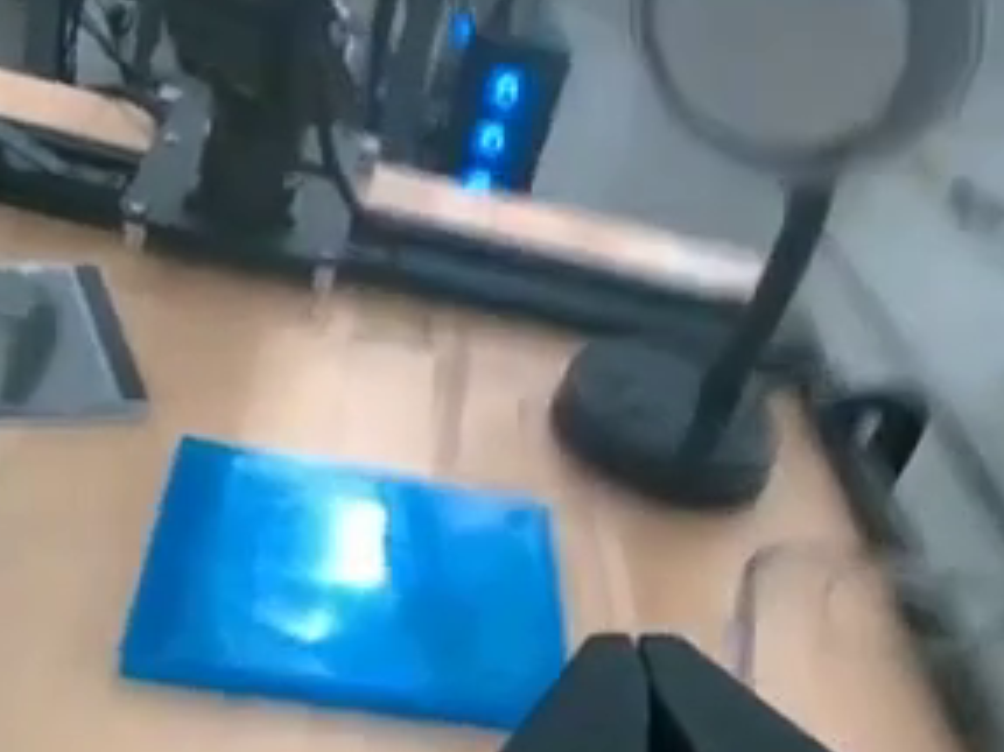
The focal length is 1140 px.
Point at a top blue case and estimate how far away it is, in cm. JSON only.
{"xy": [348, 589], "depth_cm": 46.5}
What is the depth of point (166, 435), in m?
0.52
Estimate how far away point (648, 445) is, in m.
0.58
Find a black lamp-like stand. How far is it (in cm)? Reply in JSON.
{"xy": [659, 414], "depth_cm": 61.0}
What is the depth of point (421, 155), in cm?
264.3
